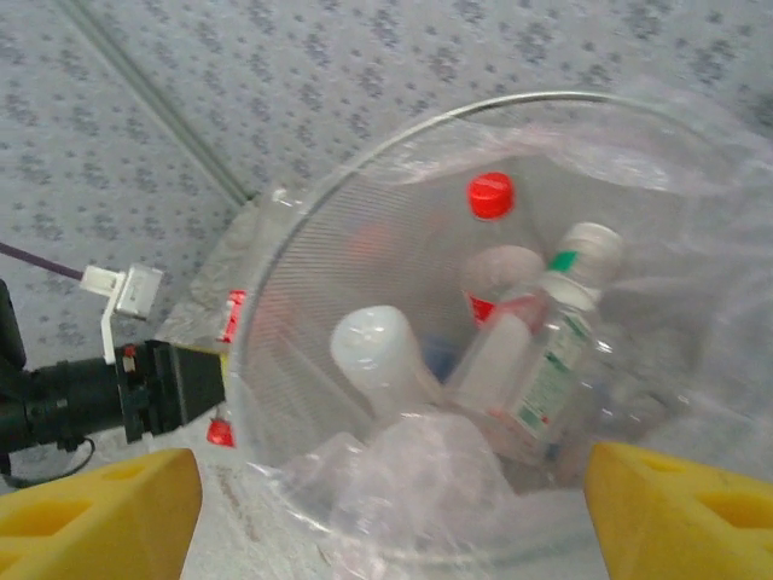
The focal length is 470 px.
**Question:** If someone meant to list the white-capped bottle located at column 375, row 344 and the red cap located at column 492, row 190 from left to right but mistakenly went right to left, which would they name first, the white-capped bottle located at column 375, row 344 or the red cap located at column 492, row 190?
Options: the red cap | the white-capped bottle
**Answer:** the red cap

**Question:** If y coordinates were measured upward from the bottom edge of the photo, which of the white-capped bottle located at column 375, row 344 or the red cap located at column 492, row 190 would have the larger y?
Options: the white-capped bottle | the red cap
**Answer:** the red cap

**Question:** As the camera sees it, on which side, right or left, is the white-capped bottle located at column 375, row 344 free to be touched without a sideways swipe also catching the red cap located at column 492, row 190?
Options: right | left
**Answer:** left

